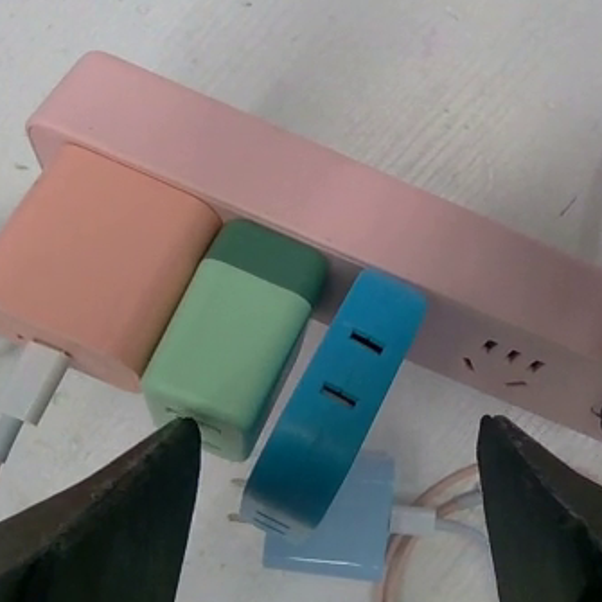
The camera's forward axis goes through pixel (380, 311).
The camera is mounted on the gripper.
Where would the blue rectangular plug adapter be in the camera's coordinate system (x right, y down, z forward)? Give x, y, z in m.
Answer: (-0.009, 0.016, 0.136)
In m, how far is the pale blue charger from the fingertips along x, y and z, given camera axes x right, y down, z forward? Positive values mean it lies in that axis's positive direction from the fingertips.
Answer: (-0.008, 0.054, 0.087)
Measured from the gripper fingertips, where does the long pink plastic power strip sit? Use m and the camera axes x right, y down, z forward, and give x, y, z.
Answer: (0.010, -0.041, 0.012)
